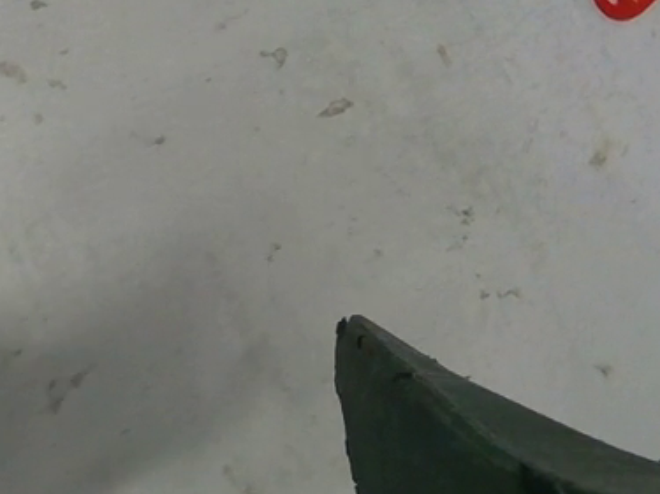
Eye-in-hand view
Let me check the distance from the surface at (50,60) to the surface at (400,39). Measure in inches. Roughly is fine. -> 4 inches
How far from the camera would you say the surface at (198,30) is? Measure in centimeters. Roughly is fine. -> 22 centimeters
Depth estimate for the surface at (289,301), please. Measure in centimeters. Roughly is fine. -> 23 centimeters
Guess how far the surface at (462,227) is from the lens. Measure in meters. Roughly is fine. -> 0.25 meters
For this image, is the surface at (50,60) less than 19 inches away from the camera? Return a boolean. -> True
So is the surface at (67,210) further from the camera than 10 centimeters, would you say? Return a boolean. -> True
